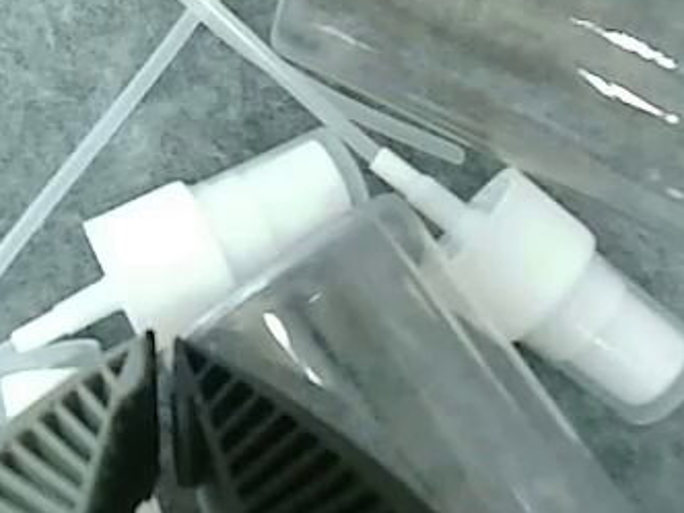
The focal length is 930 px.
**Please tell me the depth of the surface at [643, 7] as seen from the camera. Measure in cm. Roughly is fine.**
Approximately 14 cm

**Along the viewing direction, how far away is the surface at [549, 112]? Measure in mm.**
Approximately 143 mm

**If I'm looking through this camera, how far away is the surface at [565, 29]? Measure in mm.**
Approximately 139 mm

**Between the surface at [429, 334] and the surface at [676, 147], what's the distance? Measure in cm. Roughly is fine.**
Approximately 5 cm

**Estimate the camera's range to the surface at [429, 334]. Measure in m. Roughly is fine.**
Approximately 0.13 m

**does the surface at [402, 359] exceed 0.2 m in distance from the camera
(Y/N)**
N

